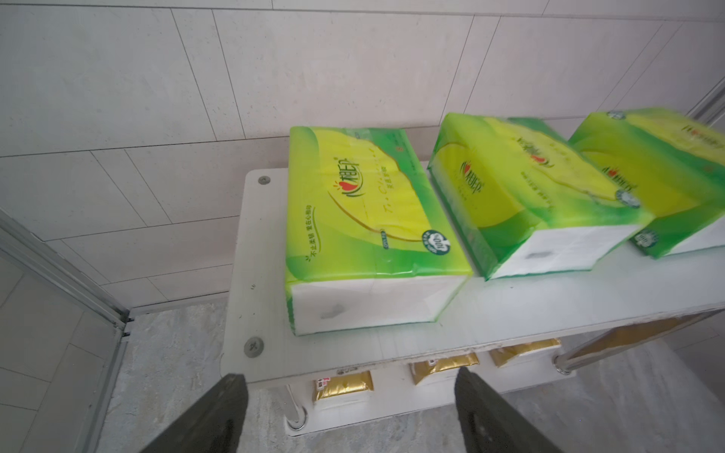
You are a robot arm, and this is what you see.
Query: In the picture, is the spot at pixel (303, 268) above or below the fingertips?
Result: above
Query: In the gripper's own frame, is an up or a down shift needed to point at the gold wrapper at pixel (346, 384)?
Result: down
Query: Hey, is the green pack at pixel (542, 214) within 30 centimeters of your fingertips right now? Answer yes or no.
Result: yes
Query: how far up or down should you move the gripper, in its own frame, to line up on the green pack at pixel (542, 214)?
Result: 3.0 centimeters up
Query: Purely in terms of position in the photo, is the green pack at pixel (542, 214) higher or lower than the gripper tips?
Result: higher
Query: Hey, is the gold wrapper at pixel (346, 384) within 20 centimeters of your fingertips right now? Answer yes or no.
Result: no
